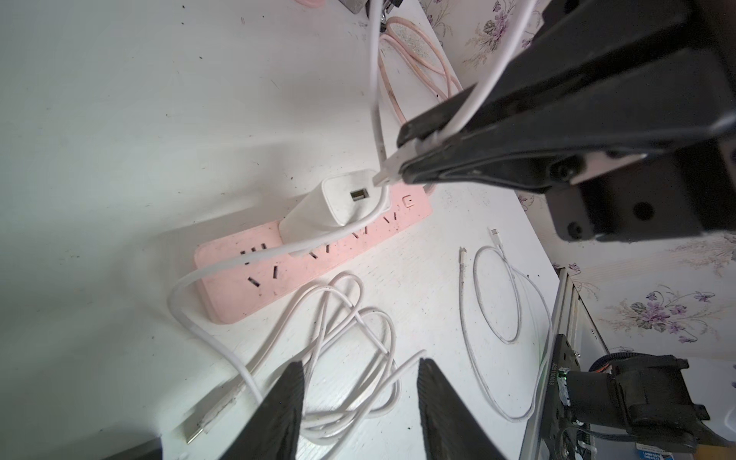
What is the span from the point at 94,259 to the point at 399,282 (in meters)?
0.219

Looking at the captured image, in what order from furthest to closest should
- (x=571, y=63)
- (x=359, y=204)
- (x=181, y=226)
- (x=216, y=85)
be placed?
(x=216, y=85) → (x=181, y=226) → (x=359, y=204) → (x=571, y=63)

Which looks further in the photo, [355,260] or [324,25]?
[324,25]

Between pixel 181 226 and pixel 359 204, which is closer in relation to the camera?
pixel 359 204

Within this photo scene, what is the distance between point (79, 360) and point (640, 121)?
22.4cm

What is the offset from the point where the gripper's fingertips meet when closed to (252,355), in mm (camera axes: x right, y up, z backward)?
(-69, -25, -66)

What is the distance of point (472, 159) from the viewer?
0.082 meters

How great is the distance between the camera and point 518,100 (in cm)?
8.1

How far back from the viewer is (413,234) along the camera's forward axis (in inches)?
11.75

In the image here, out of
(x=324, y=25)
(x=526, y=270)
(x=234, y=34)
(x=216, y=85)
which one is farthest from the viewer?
(x=526, y=270)

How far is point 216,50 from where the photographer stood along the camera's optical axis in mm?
213

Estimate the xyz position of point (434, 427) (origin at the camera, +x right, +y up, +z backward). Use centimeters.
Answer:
(2.1, -5.7, -7.8)

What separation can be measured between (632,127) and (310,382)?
0.197 meters

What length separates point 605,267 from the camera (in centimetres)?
58.1

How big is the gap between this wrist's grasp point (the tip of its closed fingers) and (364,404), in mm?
126

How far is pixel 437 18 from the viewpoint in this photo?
24.95 inches

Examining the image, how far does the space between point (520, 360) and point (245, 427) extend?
409 mm

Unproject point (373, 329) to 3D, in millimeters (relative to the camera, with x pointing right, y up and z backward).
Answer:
(8, -83, -223)

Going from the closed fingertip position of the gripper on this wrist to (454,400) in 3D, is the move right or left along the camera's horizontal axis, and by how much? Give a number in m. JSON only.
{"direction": "right", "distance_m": 0.025}

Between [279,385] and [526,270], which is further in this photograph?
[526,270]

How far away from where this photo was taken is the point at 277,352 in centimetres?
17.0

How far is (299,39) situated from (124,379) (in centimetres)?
30.8

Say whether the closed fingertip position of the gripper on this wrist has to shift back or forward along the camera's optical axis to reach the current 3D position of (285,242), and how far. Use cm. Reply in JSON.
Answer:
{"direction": "forward", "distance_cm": 7.2}

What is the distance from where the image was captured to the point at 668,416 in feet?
0.947

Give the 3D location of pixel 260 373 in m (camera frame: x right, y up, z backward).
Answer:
(-0.064, -0.085, -0.160)

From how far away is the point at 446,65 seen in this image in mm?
558

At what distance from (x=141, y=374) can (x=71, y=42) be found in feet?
0.605
